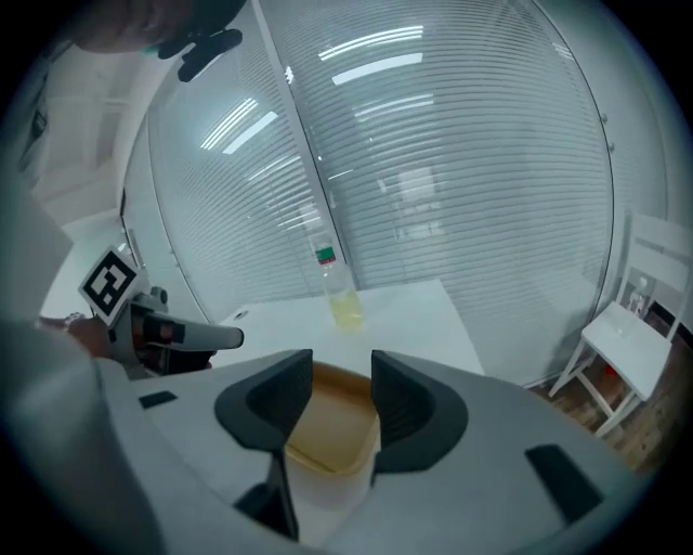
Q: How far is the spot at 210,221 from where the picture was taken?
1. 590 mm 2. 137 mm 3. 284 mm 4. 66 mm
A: 1. 590 mm
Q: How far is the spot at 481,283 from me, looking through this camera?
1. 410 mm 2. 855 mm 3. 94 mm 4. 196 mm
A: 1. 410 mm
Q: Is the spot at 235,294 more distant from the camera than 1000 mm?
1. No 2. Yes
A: 1. No
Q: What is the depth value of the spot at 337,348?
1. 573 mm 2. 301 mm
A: 2. 301 mm
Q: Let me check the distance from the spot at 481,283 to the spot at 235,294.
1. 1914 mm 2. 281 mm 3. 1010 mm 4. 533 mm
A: 3. 1010 mm
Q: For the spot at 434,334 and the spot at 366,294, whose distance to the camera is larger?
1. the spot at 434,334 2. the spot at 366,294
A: 2. the spot at 366,294
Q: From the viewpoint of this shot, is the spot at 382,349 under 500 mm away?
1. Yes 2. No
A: 1. Yes
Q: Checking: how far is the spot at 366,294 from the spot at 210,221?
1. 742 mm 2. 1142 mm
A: 1. 742 mm
